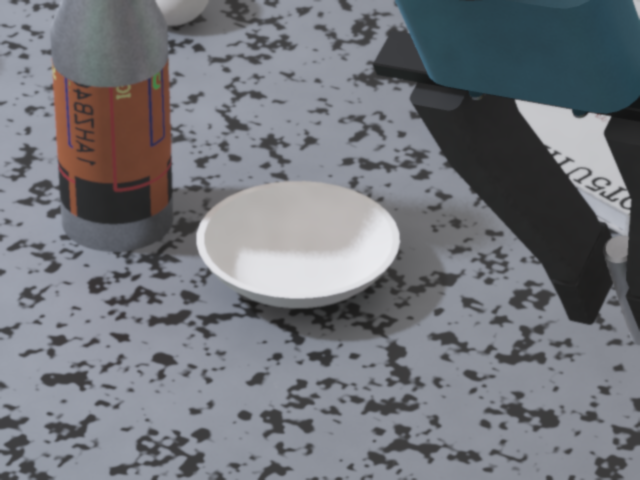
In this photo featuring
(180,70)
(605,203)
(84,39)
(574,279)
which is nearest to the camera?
(574,279)

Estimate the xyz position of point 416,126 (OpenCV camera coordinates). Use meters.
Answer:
(0.046, -0.054, 1.275)

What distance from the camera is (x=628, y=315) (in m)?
0.873

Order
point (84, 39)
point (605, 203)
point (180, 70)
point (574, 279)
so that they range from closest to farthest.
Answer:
point (574, 279), point (84, 39), point (605, 203), point (180, 70)

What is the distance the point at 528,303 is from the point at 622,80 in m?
0.411

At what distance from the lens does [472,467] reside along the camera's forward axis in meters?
1.071

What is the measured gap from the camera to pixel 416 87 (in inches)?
31.87

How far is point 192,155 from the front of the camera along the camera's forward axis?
1254 mm

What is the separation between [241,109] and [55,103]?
0.471 ft

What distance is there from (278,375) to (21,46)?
11.56 inches

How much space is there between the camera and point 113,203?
117.5cm

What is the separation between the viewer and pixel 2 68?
4.317 feet

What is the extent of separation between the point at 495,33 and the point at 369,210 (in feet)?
1.421

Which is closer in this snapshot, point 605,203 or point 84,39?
point 84,39

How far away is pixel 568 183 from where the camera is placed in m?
0.851

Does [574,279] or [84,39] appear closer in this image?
[574,279]

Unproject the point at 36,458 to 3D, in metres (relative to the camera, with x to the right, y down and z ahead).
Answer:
(-0.113, 0.087, 1.074)

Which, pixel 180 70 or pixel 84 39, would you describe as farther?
pixel 180 70

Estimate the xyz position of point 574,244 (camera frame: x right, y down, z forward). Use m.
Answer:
(0.081, 0.001, 0.854)

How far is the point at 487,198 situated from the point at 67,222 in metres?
0.395

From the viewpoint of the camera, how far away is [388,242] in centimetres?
116.8

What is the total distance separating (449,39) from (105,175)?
0.419 m

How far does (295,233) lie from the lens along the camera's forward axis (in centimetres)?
119.4
